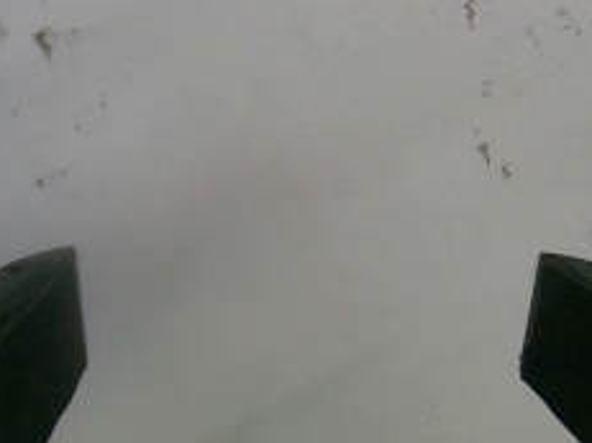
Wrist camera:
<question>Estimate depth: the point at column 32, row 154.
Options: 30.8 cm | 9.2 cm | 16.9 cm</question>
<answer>16.9 cm</answer>
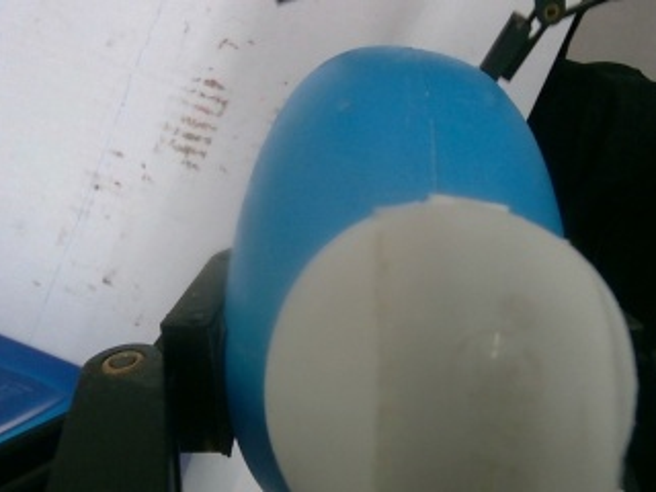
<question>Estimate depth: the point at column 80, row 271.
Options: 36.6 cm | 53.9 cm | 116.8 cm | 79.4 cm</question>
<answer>36.6 cm</answer>
